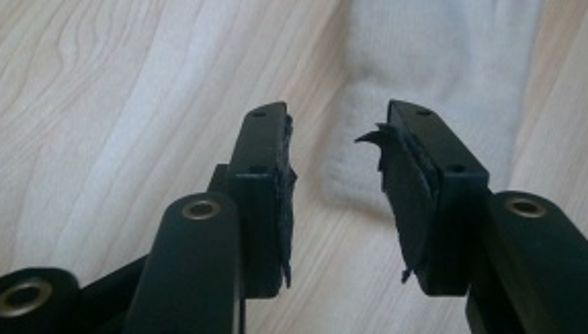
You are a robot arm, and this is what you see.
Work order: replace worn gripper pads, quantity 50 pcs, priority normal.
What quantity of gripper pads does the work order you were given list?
The work order lists 50 pcs of gripper pads.
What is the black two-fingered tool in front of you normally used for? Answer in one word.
Gripping
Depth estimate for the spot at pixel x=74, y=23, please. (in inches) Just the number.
7.8
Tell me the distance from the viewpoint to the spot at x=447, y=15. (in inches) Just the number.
7.2
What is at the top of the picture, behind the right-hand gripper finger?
It is a pale, off-white piece of knitted-looking fabric.
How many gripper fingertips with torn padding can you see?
Two fingertips
